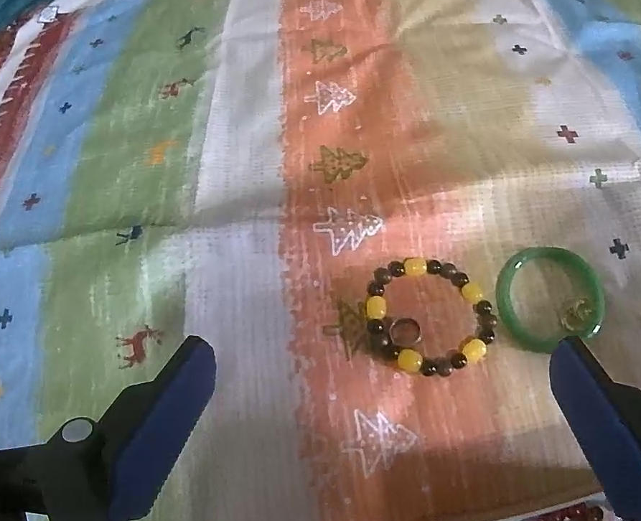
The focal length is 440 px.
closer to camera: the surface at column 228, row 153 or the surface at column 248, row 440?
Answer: the surface at column 248, row 440
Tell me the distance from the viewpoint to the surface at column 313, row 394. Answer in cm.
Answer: around 24.1 cm
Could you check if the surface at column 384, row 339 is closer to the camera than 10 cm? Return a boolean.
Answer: false
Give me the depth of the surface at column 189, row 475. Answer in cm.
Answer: around 22.1 cm
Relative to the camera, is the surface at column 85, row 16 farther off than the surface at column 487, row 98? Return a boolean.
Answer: true
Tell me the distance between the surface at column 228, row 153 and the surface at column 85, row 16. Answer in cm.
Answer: around 38.0 cm
